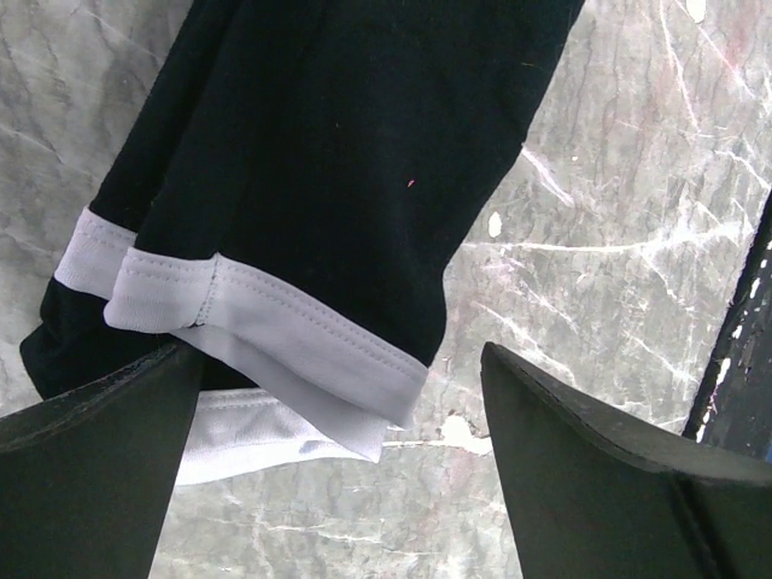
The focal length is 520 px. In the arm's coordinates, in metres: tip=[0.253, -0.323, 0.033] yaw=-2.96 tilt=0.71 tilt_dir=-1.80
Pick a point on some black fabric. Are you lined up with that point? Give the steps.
Black fabric: at (349, 107)
Spot straight below the gripper: (339, 353)
Error right in the image ≈ 0.002 m
Error up in the image ≈ 0.066 m
Image right, in the arm's axes = (cos(yaw), sin(yaw)) = (cos(-2.96), sin(-2.96)) = (-0.984, -0.181)
Image up, in the arm's axes = (-sin(yaw), cos(yaw)) = (0.181, -0.984)
Move = error right × image right + error up × image up = 0.002 × (-0.984, -0.181) + 0.066 × (0.181, -0.984) = (0.010, -0.065) m
New position = tip + move = (0.253, -0.323) + (0.010, -0.065) = (0.263, -0.388) m
Distance to move = √(0.010² + (-0.065)²) = 0.066 m
Lined up (within 0.02 m)? 0.066 ≥ 0.02, so no
